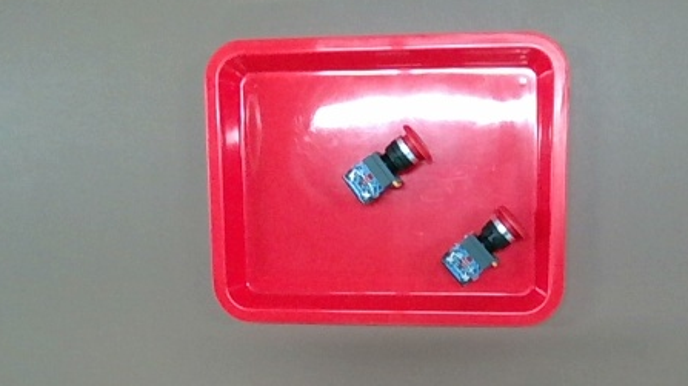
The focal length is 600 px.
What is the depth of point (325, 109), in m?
0.573
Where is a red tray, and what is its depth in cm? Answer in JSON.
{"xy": [302, 108], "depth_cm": 57.4}
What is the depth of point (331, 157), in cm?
57.9
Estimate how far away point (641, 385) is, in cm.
58.3
